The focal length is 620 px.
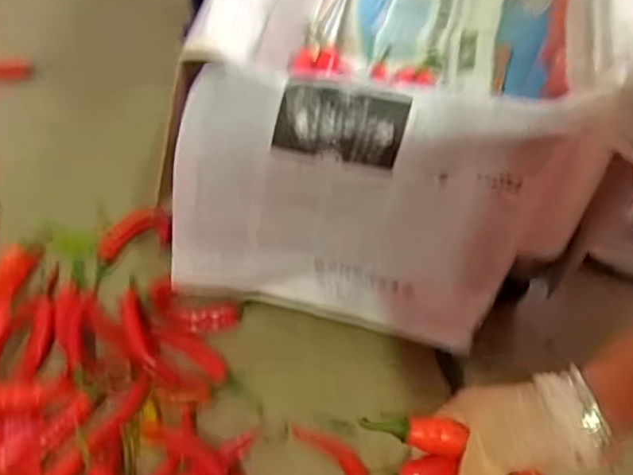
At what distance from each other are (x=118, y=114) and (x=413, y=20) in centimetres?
42.3

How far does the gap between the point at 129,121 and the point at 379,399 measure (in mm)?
557

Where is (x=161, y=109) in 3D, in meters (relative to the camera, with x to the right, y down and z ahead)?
(-0.222, -0.183, 0.887)

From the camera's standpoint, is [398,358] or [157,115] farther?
[157,115]

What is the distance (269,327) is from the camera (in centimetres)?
57.1

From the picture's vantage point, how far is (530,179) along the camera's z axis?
1.453ft

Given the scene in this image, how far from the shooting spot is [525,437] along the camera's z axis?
36.3 centimetres

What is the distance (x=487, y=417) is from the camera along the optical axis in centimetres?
37.3

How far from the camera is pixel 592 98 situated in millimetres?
421

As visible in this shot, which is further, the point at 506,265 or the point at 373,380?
the point at 373,380

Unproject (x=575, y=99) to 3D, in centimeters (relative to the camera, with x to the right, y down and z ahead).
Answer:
(17.0, -9.0, 42.3)

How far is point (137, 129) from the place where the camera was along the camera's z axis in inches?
35.25

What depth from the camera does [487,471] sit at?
362mm

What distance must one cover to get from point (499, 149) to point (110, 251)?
0.401m

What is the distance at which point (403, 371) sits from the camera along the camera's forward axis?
56.9 centimetres

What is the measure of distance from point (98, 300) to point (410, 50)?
405mm

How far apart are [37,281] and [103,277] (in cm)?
6.6

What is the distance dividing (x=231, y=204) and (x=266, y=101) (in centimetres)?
9.1

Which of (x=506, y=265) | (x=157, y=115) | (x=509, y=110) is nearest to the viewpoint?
(x=509, y=110)

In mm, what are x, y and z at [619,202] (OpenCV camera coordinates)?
(228, -26, 481)

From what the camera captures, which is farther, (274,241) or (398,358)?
(398,358)

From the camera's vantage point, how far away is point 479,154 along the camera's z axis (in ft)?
1.432

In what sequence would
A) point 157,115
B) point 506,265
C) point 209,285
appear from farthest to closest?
point 157,115
point 209,285
point 506,265
